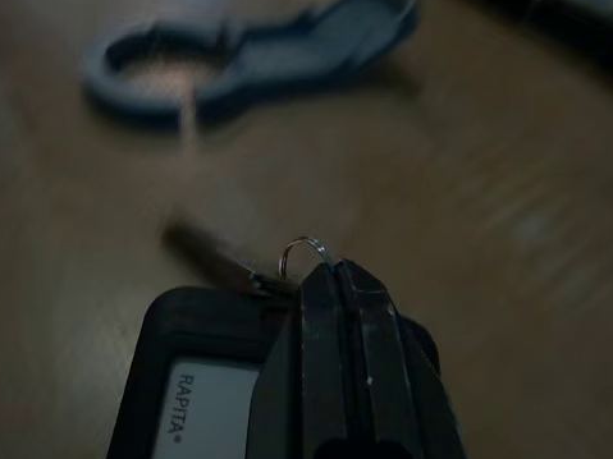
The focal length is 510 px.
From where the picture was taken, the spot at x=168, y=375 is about 4.4 inches away.
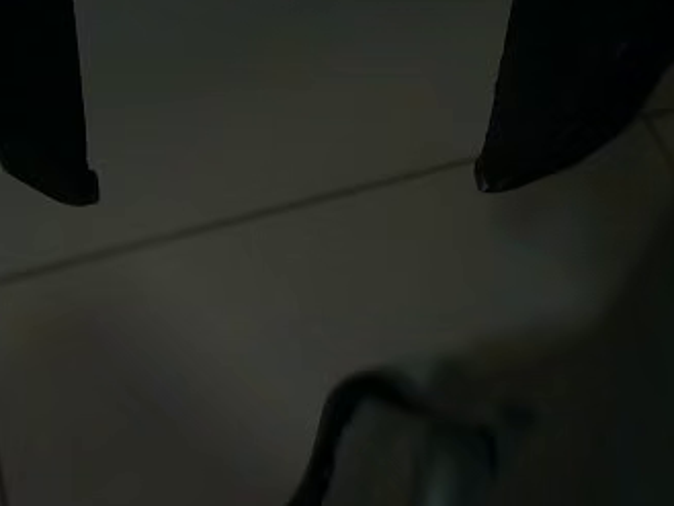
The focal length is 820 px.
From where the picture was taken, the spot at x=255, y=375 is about 22.4 inches away.
